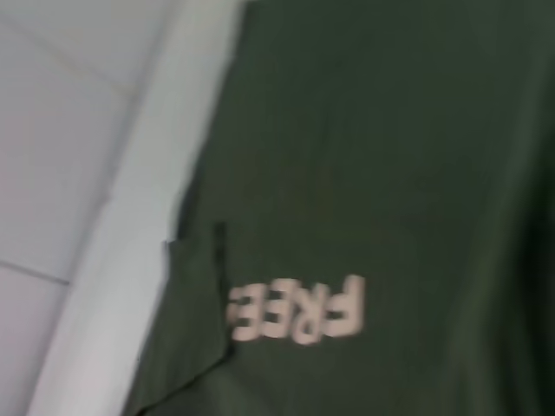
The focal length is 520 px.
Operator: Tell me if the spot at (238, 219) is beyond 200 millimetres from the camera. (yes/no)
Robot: yes
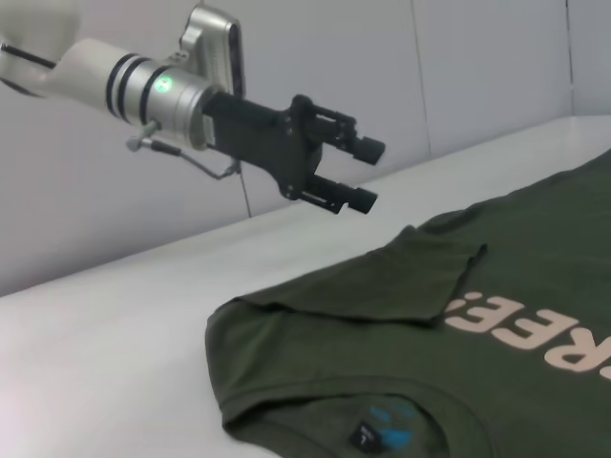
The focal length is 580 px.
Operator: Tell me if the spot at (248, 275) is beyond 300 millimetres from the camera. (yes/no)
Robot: yes
